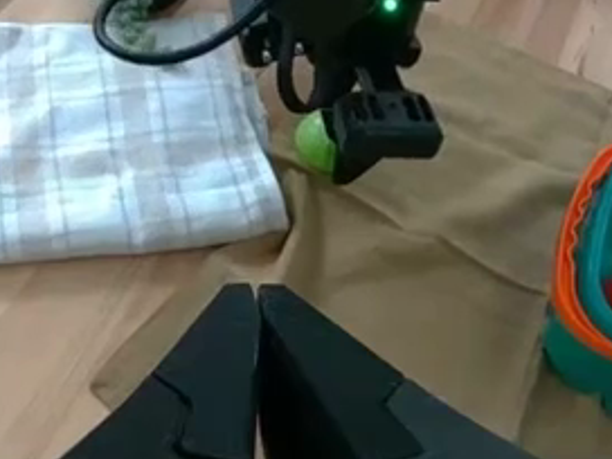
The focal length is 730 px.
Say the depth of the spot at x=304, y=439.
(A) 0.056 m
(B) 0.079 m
B
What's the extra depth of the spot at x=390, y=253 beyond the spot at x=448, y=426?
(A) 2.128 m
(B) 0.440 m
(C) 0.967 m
B
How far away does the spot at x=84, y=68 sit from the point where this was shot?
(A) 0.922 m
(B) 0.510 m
B
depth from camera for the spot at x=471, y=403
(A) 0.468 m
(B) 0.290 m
A
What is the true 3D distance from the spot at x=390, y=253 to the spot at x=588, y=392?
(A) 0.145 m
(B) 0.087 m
A
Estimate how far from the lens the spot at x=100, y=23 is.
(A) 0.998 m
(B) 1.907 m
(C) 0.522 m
C
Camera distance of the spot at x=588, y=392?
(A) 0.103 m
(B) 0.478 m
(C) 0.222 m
B
